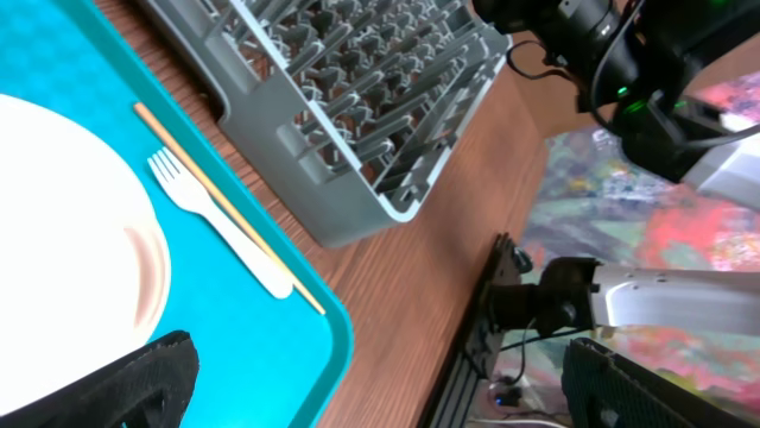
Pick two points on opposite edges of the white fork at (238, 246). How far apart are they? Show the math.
Actual size ≈ 15.8 cm
Edges: (152, 156), (286, 296)
Size in pixels = sqrt((286 - 152)^2 + (296 - 156)^2) = 194 px
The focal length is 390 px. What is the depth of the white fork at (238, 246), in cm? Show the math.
Distance from the camera = focal length * actual size / size in pixels = 390 * 15.8 / 194 = 31.8 cm
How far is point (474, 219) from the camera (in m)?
0.621
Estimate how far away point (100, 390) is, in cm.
6.4
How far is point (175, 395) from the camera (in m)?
0.086
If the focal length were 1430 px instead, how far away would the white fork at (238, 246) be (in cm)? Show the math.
Distance from the camera = focal length * actual size / size in pixels = 1430 * 15.8 / 194 = 116.5 cm
